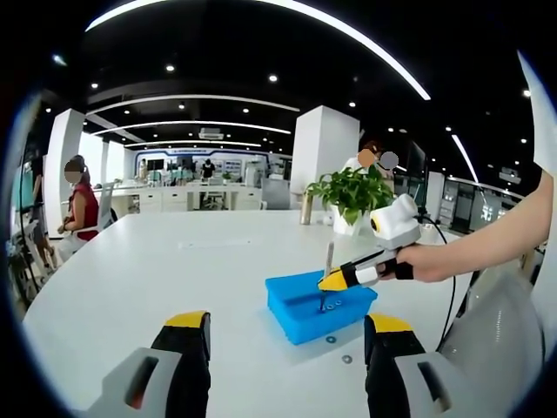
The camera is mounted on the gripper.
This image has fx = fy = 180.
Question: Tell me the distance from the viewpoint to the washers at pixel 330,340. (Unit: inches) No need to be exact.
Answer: The washers at pixel 330,340 sits about 10 in away.

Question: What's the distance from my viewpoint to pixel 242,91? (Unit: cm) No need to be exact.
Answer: Close to 262 cm.

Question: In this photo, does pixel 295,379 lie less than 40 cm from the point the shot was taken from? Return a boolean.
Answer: True

